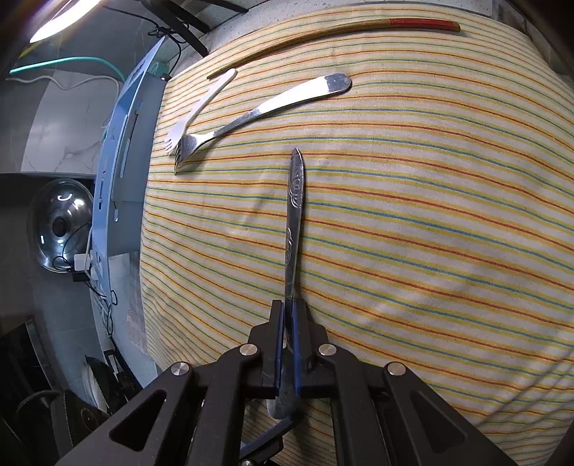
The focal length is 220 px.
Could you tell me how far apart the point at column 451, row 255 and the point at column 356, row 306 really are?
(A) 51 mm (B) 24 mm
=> (A) 51 mm
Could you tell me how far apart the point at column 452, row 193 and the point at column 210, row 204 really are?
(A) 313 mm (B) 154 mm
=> (B) 154 mm
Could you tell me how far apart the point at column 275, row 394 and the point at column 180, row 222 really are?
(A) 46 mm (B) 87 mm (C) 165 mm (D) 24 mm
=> (C) 165 mm
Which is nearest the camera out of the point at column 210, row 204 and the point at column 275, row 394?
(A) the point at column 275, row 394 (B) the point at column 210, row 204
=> (A) the point at column 275, row 394
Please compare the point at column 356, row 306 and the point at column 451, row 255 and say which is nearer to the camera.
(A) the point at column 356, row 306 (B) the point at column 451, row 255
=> (B) the point at column 451, row 255
